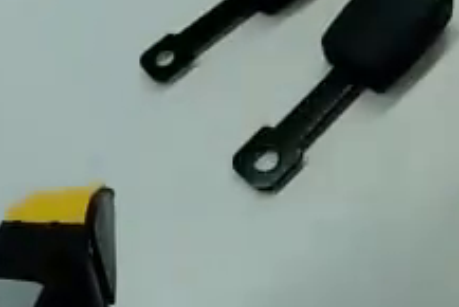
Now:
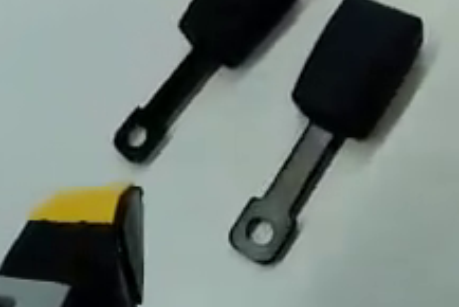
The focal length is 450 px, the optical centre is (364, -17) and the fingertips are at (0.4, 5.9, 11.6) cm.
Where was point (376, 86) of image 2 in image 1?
[402, 46]
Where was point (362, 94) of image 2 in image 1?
[388, 51]
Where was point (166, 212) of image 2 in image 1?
[178, 130]
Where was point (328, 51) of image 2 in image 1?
[362, 8]
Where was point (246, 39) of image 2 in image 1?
out of view
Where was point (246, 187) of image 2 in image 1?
[259, 117]
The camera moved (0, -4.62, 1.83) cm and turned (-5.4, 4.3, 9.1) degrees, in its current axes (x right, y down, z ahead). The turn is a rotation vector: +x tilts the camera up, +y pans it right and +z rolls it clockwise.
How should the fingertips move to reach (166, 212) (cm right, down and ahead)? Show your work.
Match in image 1: (178, 130)
Lens distortion: too large to triangulate
Depth by eye ≈ 20.0 cm
Right of the camera ≈ -10.6 cm
Down from the camera ≈ 12.1 cm
Offset = (right, down, depth) − fingertips = (-10.6, 12.1, 20.0) − (0.4, 5.9, 11.6) = (-11.0, 6.2, 8.4) cm
Between the fingers? no
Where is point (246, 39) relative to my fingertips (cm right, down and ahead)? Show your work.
Match in image 1: out of view, so can't triangulate
Depth by eye ≈ 25.9 cm
Right of the camera ≈ -7.0 cm
Down from the camera ≈ 3.3 cm
Offset = (right, down, depth) − fingertips = (-7.0, 3.3, 25.9) − (0.4, 5.9, 11.6) = (-7.4, -2.6, 14.3) cm
Between the fingers? no
